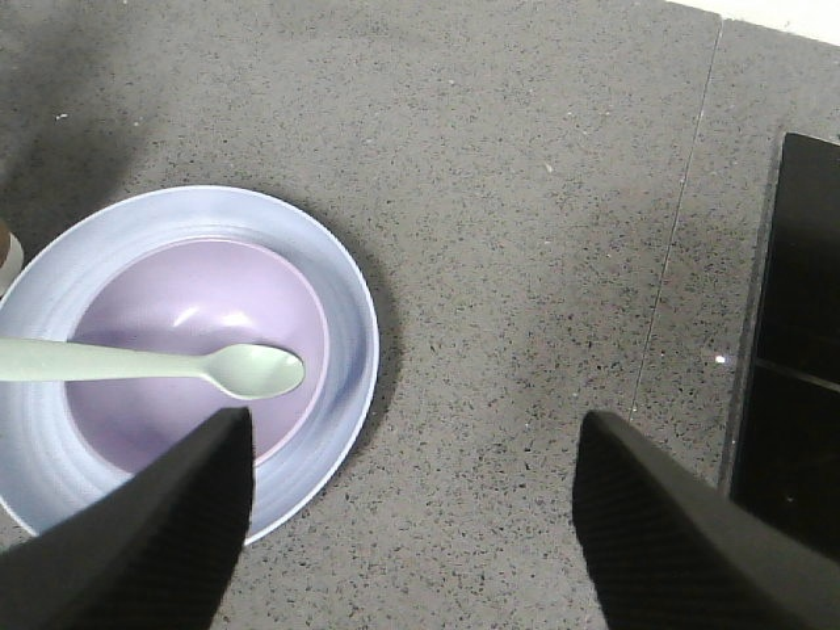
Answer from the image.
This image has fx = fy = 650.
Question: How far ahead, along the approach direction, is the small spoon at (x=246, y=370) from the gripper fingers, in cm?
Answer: Still 22.5 cm.

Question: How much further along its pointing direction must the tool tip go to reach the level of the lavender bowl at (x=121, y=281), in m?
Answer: Approx. 0.235 m.

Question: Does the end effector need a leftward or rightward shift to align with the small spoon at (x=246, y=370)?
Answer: It's left for the small spoon at (x=246, y=370).

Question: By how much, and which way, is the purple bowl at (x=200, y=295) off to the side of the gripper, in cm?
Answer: Roughly 12.7 cm to the left for the purple bowl at (x=200, y=295).

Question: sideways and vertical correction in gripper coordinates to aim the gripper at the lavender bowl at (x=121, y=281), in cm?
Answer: The in-plane displacement from the gripper axis to the lavender bowl at (x=121, y=281) amounts to 16.0 cm to the left and 5.0 cm down.

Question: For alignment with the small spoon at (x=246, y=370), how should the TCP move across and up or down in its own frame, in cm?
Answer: In the gripper's frame, pointing the fingers straight at the small spoon at (x=246, y=370) calls for a shift of 9.5 cm to the left and 10.0 cm down.

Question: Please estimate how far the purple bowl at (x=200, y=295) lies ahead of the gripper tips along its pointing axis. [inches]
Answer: I'd say 10.1 in.

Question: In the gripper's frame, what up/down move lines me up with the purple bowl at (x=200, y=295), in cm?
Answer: In the end effector's frame, the vertical correction needed to align with the purple bowl at (x=200, y=295) is 6.7 cm down.

